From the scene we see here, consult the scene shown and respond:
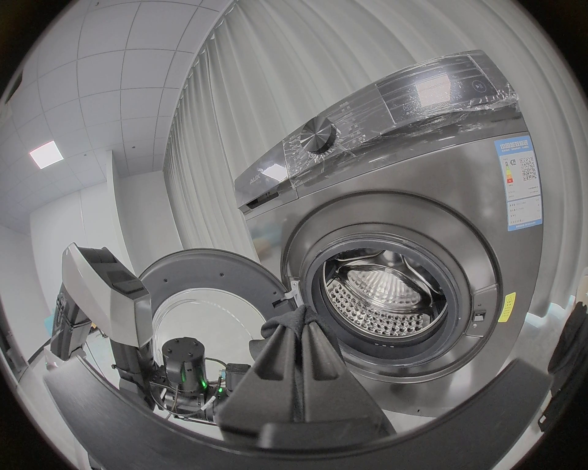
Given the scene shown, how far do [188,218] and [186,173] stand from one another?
749mm

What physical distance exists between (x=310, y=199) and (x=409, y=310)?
0.55 meters

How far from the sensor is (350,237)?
0.835 ft

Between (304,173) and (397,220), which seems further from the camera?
(304,173)

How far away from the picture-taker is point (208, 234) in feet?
5.91

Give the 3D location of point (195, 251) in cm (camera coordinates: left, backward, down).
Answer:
(21.9, -31.8, 3.6)

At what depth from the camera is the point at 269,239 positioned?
0.39 m

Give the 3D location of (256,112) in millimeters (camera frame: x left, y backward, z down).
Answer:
(225, -800, -743)

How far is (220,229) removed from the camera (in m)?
1.51

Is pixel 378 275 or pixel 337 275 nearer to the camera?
pixel 378 275

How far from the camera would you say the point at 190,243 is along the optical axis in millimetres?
2652

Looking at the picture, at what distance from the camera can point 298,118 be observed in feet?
2.25

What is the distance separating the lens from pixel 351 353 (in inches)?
13.21

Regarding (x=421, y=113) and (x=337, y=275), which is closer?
(x=421, y=113)

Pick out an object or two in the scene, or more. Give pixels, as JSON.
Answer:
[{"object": "cloth", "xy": [295, 319]}]

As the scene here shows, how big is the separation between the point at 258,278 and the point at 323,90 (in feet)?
2.69

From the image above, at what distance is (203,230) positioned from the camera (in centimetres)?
191.8

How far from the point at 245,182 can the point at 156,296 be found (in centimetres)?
34.4
